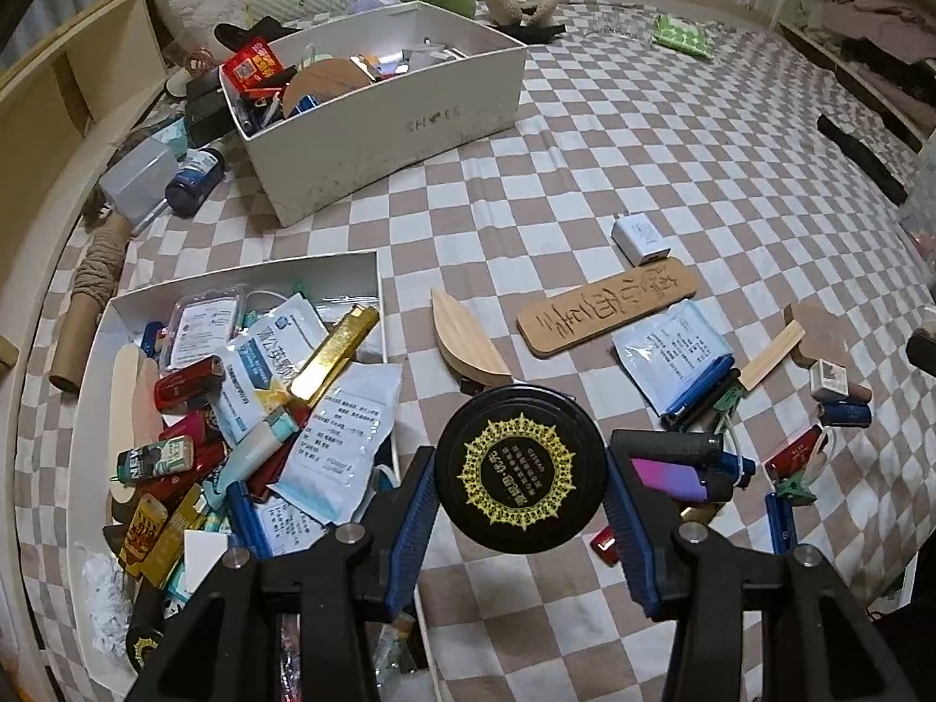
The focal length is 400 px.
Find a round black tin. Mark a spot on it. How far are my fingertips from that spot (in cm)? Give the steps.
Where the fingertips would meet: pixel (516, 459), depth ≈ 13.1 cm
Round black tin: pixel (522, 468), depth ≈ 10.3 cm
Forward = object depth - fingertip depth = 10.3 - 13.1 = -2.8 cm
Right of the fingertips ≈ 0.2 cm
Down from the fingertips ≈ -0.5 cm
Total distance = sqrt(forward^2 + right^2 + down^2) = sqrt((-2.8)^2 + 0.2^2 + (-0.5)^2) = 2.9 cm
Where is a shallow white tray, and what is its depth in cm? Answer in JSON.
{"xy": [372, 271], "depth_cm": 27.8}
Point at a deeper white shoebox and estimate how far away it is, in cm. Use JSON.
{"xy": [402, 121], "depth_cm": 33.3}
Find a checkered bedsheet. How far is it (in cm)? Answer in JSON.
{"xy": [651, 167], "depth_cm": 42.0}
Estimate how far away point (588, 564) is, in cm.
22.7
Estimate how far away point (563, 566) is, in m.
0.225
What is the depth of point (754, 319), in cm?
33.1
